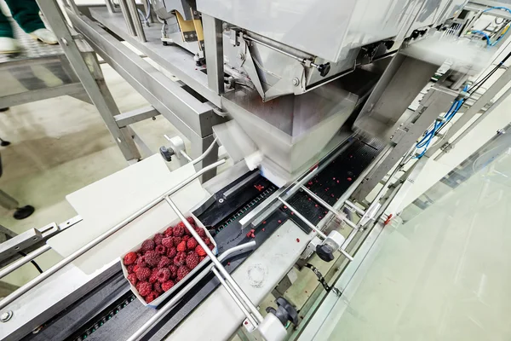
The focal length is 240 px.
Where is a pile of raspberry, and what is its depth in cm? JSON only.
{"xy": [165, 260], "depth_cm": 46.1}
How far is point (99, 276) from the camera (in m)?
0.44
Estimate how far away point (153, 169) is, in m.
0.48
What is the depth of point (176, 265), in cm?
46.0
